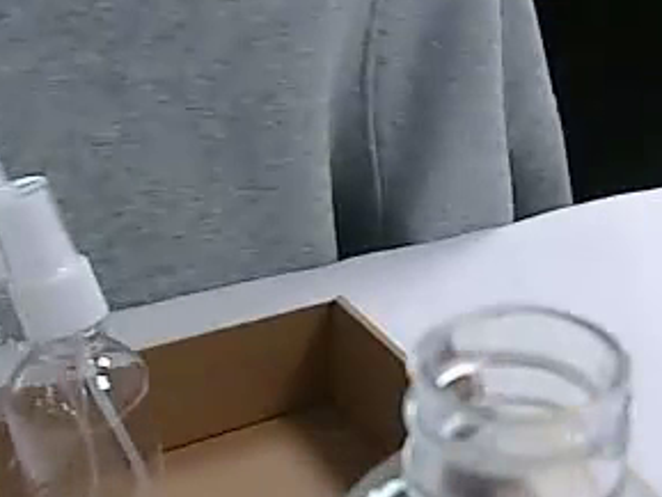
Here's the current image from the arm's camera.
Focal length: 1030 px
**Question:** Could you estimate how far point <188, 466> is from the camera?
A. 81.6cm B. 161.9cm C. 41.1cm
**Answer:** C

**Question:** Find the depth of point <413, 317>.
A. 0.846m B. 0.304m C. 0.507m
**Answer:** C

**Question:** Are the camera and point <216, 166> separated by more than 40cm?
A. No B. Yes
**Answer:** B

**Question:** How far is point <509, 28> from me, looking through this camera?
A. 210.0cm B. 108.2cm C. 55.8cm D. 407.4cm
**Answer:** C

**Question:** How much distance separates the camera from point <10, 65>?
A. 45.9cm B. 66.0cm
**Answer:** A

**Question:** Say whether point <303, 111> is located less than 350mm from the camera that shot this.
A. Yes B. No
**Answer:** B

